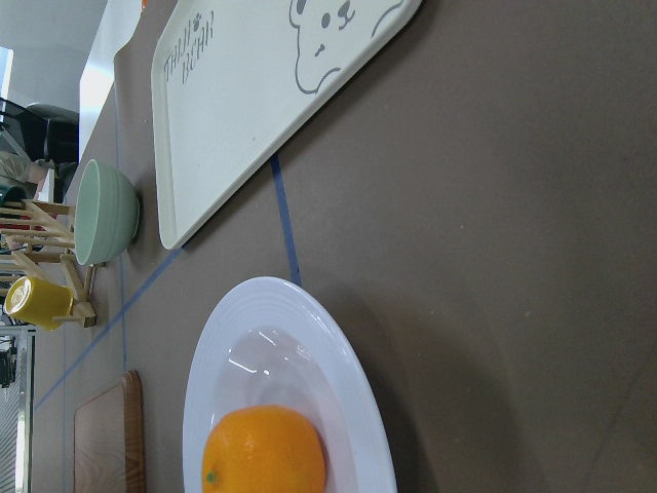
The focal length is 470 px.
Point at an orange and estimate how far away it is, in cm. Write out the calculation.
Position in the image: (263, 449)
Endpoints: (205, 448), (320, 448)
Size in the image = 320 - 205 = 115 px
Actual size ≈ 5.7 cm
Distance from the camera = focal length · actual size / size in the image = 470 · 5.7 / 115 = 23.3 cm
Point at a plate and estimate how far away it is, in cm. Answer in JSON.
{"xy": [272, 348], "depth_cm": 28.5}
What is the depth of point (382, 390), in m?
0.235
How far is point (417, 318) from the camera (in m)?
0.222
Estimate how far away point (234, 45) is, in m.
0.411
